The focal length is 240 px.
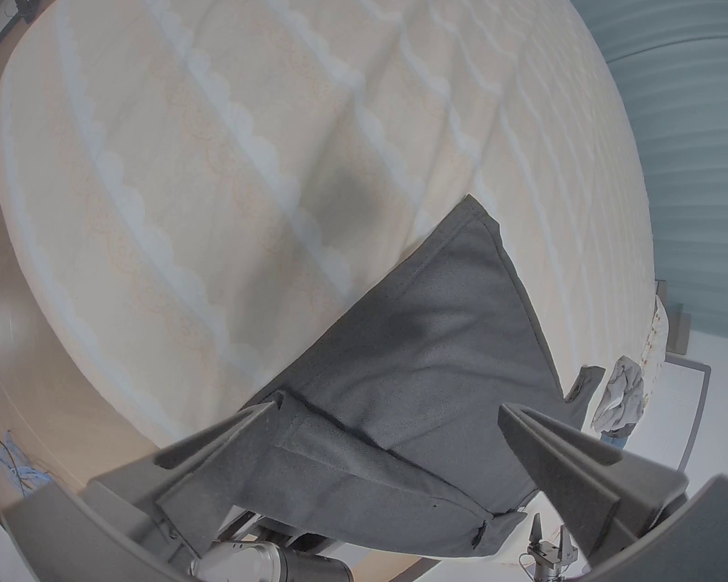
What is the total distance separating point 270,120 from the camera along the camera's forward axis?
12.3 centimetres

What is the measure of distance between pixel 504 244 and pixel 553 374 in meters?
0.21

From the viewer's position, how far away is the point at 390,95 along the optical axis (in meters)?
0.15

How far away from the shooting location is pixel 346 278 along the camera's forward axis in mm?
153

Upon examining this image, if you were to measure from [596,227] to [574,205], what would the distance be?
103 millimetres

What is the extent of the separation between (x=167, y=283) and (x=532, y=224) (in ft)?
1.03

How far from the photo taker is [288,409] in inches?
5.63

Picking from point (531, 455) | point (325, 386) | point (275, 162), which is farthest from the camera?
point (325, 386)

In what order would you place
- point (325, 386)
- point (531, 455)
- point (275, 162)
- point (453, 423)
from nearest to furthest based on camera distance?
point (531, 455), point (275, 162), point (325, 386), point (453, 423)

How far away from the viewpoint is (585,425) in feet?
1.32

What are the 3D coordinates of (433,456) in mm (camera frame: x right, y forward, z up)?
(63, 194, -158)

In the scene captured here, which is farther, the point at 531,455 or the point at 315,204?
the point at 315,204

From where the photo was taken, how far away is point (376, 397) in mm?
163

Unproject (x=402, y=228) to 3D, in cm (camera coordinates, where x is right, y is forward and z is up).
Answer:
(2.6, 16.2, 4.3)

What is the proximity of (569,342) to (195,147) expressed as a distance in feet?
1.55

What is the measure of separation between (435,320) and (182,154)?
0.647 ft

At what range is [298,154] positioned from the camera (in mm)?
132

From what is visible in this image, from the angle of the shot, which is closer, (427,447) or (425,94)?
(425,94)

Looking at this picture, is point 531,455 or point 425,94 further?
point 425,94

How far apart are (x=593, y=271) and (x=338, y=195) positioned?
0.42 meters

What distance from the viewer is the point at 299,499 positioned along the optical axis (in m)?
0.15

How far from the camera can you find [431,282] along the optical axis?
0.17 m

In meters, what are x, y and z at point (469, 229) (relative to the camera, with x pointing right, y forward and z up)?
(0.082, 0.174, 0.048)
